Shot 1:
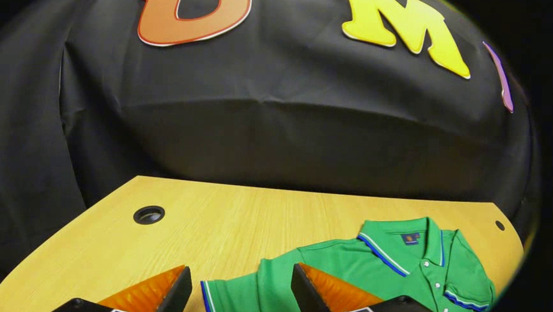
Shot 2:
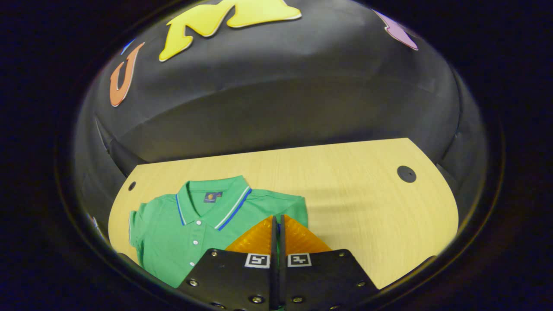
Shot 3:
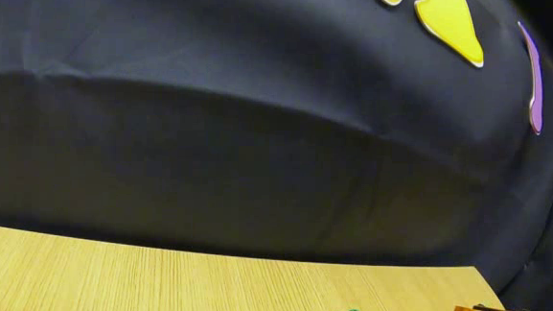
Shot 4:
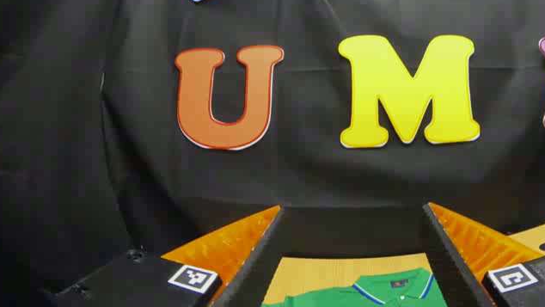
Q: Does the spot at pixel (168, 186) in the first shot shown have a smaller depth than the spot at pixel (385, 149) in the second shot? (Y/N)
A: N.
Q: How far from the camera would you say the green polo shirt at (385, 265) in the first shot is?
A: 18.4 centimetres.
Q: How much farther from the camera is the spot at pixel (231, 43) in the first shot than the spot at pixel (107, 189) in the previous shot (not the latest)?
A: 8.1 centimetres.
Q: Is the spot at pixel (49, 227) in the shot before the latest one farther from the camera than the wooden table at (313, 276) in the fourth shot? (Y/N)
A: N.
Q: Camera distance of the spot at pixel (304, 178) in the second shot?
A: 25.4 centimetres.
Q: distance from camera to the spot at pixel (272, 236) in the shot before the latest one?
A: 31.2 centimetres.
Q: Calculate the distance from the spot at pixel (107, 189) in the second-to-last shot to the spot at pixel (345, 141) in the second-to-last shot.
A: 22.5 centimetres.
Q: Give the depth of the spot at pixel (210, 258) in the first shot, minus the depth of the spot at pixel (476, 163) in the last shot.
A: -33.9 centimetres.
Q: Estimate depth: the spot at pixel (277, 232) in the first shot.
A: 24.6 centimetres.
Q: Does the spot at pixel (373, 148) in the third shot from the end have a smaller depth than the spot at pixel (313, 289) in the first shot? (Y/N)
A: N.
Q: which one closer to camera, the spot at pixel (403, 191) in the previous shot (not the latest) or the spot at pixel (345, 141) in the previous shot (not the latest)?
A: The spot at pixel (345, 141) in the previous shot (not the latest).
